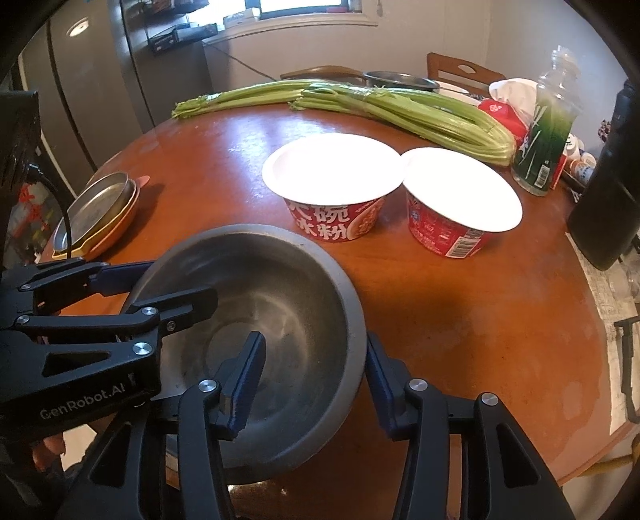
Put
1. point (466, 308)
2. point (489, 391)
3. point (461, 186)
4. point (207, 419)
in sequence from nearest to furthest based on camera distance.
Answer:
point (207, 419) → point (489, 391) → point (466, 308) → point (461, 186)

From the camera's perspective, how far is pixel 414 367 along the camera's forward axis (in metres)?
0.135

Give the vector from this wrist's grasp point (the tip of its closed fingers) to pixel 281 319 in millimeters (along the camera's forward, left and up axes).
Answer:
(26, 23, 7)

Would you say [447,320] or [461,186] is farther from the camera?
[461,186]

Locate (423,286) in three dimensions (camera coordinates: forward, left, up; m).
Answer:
(0.167, -0.078, -0.010)

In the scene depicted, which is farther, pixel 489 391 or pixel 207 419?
pixel 489 391

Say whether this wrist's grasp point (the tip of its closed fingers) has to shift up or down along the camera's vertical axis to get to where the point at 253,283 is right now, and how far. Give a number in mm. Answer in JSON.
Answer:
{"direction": "up", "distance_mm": 30}

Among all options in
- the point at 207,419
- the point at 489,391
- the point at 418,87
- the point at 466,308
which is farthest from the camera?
the point at 418,87

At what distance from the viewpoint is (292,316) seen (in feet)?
0.502

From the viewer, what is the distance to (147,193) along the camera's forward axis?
0.275 m

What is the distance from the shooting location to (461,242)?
0.153 meters

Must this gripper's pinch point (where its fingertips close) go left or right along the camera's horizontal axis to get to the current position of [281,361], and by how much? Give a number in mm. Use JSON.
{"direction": "left", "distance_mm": 22}

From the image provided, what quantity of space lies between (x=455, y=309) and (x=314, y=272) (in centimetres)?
10.5

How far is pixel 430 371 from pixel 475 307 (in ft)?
0.202

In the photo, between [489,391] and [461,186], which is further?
[461,186]

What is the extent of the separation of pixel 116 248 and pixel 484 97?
31.01 inches

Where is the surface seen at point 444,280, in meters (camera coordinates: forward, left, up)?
(0.168, -0.097, -0.005)

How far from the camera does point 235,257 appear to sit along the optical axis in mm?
153

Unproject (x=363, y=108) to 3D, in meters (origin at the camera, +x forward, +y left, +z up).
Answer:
(0.338, -0.079, 0.273)

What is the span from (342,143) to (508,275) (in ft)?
0.609

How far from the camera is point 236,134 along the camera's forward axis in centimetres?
35.2

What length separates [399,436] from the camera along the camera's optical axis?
0.063 metres

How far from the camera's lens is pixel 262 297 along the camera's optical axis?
160mm

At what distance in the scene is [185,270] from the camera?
0.146 metres

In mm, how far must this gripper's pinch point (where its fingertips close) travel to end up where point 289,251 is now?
53

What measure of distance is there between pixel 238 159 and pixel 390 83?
32.4cm

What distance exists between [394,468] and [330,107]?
495mm
